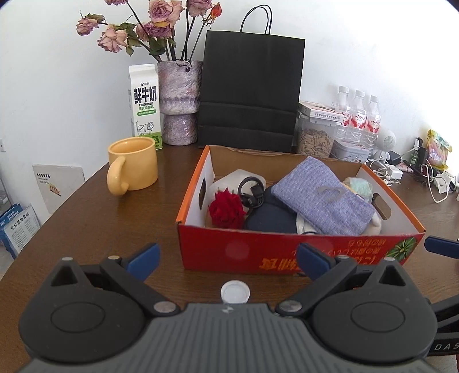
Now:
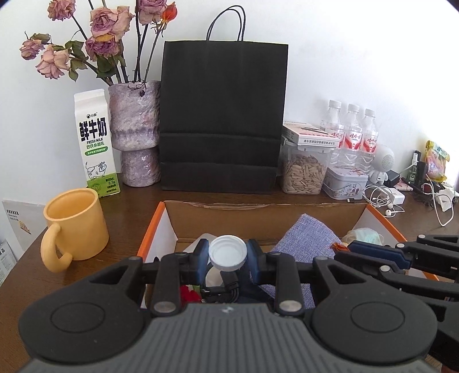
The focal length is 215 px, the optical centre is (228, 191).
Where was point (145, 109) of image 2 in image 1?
[189, 82]
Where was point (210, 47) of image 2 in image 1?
[243, 37]
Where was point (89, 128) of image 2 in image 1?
[142, 94]
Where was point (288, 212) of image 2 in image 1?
[299, 161]
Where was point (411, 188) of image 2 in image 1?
[411, 170]
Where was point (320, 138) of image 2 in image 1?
[328, 113]
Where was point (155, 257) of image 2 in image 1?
[204, 178]
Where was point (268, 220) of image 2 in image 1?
[285, 166]
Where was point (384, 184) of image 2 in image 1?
[386, 162]
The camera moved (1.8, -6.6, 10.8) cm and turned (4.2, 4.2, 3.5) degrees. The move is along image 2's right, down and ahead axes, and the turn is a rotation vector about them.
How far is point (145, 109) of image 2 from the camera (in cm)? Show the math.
Same point in image 1: (189, 82)
Lens distortion: too large to triangulate
Estimated depth: about 39.8 cm
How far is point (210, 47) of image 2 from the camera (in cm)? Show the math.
Same point in image 1: (243, 37)
Lens distortion: too large to triangulate
Estimated depth: about 35.6 cm
